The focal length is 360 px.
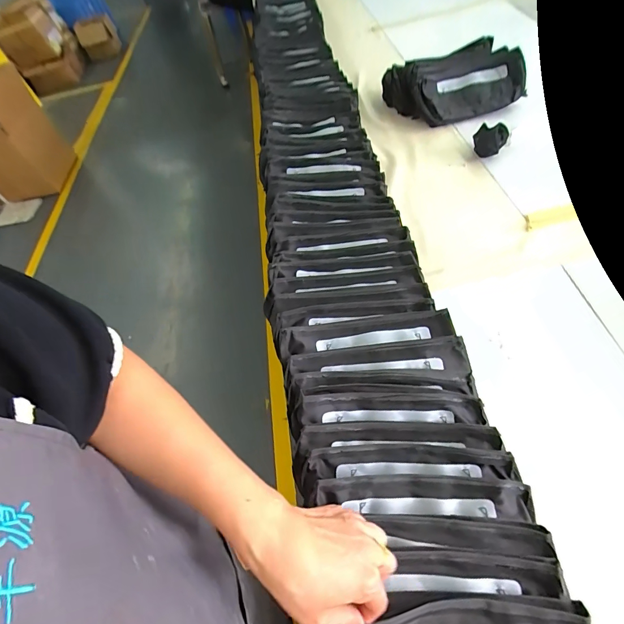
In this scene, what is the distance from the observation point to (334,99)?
3.021 ft

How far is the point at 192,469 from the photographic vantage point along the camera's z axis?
28.0 centimetres

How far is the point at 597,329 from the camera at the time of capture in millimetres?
499

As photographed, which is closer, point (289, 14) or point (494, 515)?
point (494, 515)

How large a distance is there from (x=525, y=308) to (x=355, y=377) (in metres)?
0.282

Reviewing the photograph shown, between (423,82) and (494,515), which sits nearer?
(494,515)

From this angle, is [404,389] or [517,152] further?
[517,152]

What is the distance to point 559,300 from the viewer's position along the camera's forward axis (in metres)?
0.529

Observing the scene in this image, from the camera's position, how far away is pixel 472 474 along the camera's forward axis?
40.4 cm

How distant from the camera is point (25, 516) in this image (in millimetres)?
141

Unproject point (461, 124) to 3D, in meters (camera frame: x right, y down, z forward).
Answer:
(0.359, -0.449, 0.847)

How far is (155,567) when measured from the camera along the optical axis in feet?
0.700

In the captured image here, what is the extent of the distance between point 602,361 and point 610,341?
3.7 centimetres

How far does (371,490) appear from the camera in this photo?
0.402m

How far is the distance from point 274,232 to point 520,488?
1.708 feet

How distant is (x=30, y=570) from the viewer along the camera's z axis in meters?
0.133

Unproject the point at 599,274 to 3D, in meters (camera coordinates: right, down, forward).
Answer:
(0.437, -0.058, 0.539)

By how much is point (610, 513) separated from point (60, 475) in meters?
0.554

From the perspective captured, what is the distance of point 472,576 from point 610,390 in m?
0.297

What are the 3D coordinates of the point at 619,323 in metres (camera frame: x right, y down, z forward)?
(0.432, 0.016, 0.501)

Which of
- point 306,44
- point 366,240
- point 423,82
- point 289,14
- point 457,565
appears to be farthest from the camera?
point 289,14

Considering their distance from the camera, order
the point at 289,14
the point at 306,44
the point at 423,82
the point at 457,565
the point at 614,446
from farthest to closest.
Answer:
the point at 289,14, the point at 306,44, the point at 423,82, the point at 614,446, the point at 457,565

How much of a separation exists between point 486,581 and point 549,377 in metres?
0.261
